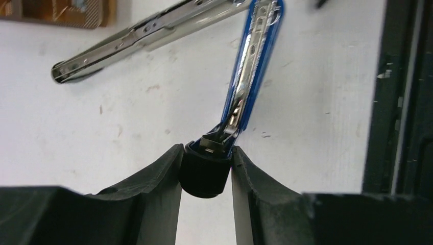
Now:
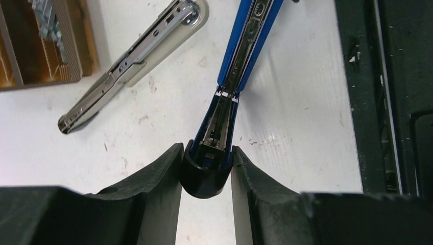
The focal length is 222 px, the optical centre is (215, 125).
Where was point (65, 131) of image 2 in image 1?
[58, 79]
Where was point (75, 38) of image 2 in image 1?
out of view
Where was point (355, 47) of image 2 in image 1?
[386, 65]
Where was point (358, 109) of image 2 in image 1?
[374, 124]
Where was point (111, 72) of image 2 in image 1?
[133, 30]
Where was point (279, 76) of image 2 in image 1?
[309, 75]
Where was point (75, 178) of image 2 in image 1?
[55, 136]
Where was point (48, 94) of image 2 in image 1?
[45, 37]
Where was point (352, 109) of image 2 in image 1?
[370, 123]
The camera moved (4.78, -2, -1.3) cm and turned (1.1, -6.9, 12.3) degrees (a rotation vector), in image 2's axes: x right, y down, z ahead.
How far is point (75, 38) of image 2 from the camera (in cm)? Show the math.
Same point in image 1: out of view, so can't triangulate
Depth by eye ≈ 26.4 cm
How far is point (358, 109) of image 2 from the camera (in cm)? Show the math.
Same point in image 1: (374, 124)
Lens distortion: small
Without the rotation = (374, 124) rotated by (-1.1, 6.9, -12.3) degrees = (414, 88)
Parallax in x = 414 - 358 = 56 px
Pixels from centre = 414 - 215 = 199 px
Depth = (focal length · move right - pixels from centre · move ahead) / parallax = (222 · 4.78 - 199 · (-1.3)) / 56 = (1061.16 - (-258.7)) / 56 = 1319.86 / 56 = 23.6 cm
